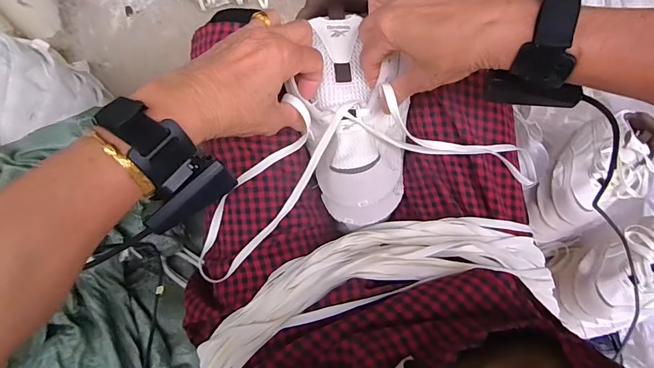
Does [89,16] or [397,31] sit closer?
[397,31]

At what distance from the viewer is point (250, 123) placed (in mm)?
305

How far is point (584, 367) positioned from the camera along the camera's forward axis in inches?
9.23

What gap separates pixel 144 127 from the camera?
0.26 metres

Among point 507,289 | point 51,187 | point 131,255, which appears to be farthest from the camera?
point 131,255

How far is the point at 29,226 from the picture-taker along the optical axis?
216 mm

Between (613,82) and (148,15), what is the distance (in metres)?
0.97

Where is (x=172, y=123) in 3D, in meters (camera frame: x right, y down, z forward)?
(-0.097, -0.038, 0.261)

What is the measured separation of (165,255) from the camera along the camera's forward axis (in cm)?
69.8

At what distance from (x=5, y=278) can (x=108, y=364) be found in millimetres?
477

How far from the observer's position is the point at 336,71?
0.38 meters

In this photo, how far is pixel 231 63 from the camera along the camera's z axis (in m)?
0.30

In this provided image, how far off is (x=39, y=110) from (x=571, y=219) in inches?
33.82

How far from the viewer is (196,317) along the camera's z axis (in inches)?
15.68

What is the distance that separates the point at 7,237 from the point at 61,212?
2.5cm

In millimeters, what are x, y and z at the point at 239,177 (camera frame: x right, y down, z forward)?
(-84, -6, 396)

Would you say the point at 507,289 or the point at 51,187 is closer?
the point at 51,187

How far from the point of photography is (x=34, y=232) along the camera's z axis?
216 mm

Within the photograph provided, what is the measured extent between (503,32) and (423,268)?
0.21m

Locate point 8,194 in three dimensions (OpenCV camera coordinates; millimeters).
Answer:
(-167, 6, 222)

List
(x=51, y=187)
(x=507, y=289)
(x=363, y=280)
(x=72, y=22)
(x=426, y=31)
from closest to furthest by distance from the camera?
(x=51, y=187) < (x=426, y=31) < (x=507, y=289) < (x=363, y=280) < (x=72, y=22)

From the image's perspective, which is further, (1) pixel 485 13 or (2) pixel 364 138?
(2) pixel 364 138

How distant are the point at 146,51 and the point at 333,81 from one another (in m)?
0.74
